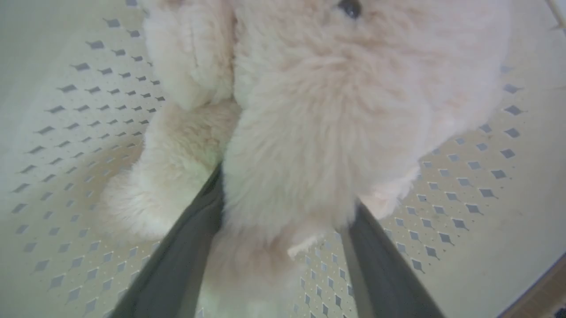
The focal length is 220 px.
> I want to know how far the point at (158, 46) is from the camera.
Looks like 0.082 meters.
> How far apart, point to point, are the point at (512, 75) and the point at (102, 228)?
Around 0.272 meters.
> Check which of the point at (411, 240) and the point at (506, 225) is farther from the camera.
The point at (411, 240).
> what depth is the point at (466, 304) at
About 0.107 meters.
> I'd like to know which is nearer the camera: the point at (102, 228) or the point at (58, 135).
The point at (58, 135) is nearer.
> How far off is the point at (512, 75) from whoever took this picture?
That's 0.105 meters.
